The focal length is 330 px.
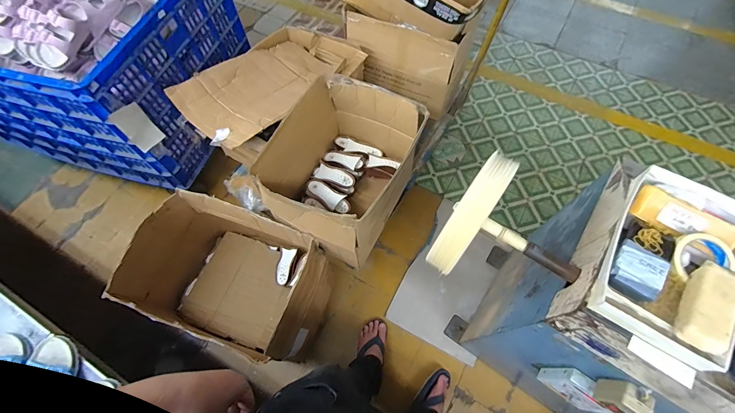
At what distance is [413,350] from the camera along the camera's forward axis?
1.481m

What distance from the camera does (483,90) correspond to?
84.79 inches

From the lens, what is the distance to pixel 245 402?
0.524 m

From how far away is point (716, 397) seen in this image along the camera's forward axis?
0.527 metres

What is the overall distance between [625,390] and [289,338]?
0.933 metres

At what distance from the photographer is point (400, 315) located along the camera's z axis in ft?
5.039

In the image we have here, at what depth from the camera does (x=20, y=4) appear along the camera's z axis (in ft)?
3.611

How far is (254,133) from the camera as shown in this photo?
1176 millimetres

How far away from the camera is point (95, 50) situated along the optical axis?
1.104 meters

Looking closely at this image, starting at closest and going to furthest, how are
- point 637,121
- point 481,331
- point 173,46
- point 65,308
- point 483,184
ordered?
point 483,184 → point 481,331 → point 173,46 → point 65,308 → point 637,121

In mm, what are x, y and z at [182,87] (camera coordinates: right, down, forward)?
(-719, -462, 1261)

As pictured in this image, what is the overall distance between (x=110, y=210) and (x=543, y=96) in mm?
2696

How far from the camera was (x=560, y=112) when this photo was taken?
6.795 ft

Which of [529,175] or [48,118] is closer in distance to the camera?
[48,118]

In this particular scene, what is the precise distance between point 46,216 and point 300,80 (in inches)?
62.58

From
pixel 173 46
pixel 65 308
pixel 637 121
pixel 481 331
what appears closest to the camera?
pixel 481 331

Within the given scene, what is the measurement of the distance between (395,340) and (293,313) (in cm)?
60.0

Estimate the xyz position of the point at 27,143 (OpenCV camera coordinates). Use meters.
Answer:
(-1.757, -0.326, 1.680)

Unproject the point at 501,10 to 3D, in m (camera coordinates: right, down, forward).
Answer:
(0.599, -0.878, 1.457)

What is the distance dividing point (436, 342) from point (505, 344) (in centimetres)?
29.6

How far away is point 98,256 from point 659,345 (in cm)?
222.6

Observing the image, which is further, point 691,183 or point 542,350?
point 542,350

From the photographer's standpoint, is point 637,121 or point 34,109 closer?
point 34,109
